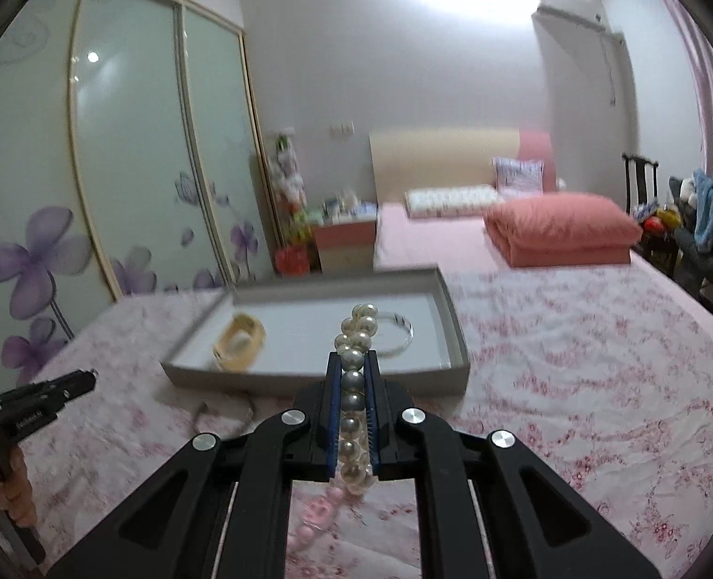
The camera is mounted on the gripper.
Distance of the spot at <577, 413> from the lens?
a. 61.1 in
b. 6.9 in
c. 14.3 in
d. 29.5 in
b.
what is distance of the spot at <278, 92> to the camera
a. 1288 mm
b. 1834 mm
b.
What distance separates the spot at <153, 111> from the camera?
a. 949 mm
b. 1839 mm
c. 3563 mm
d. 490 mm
a.
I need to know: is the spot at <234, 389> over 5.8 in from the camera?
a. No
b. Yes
b.
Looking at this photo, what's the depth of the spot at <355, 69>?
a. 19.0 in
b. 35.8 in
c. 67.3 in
c.
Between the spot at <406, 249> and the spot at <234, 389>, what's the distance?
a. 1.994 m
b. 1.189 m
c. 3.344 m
b.
